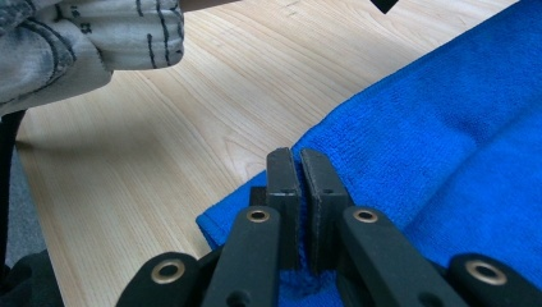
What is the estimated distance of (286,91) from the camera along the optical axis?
24.3 centimetres

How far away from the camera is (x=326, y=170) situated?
0.089 metres

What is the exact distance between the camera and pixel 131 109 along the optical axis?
0.788ft

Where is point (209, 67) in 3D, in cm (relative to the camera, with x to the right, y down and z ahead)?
(-6.0, -8.4, 27.1)

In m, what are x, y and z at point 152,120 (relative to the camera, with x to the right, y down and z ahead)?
(-0.097, -0.027, 0.230)

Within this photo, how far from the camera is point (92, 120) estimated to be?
9.20 inches

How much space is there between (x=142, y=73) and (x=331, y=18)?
0.707ft

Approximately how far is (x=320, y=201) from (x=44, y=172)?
0.221 metres

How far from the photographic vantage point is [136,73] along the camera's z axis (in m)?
0.272

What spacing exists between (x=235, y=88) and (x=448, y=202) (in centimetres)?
18.3

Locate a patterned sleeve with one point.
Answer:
[95, 39]

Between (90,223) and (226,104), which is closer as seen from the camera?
(90,223)

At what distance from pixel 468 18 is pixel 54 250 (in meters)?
0.425

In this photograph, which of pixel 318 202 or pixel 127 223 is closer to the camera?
pixel 318 202

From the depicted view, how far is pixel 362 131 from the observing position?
0.141 m

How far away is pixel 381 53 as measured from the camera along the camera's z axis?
270 mm

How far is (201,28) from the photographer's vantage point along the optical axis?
1.047ft

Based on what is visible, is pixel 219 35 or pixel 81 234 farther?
pixel 219 35
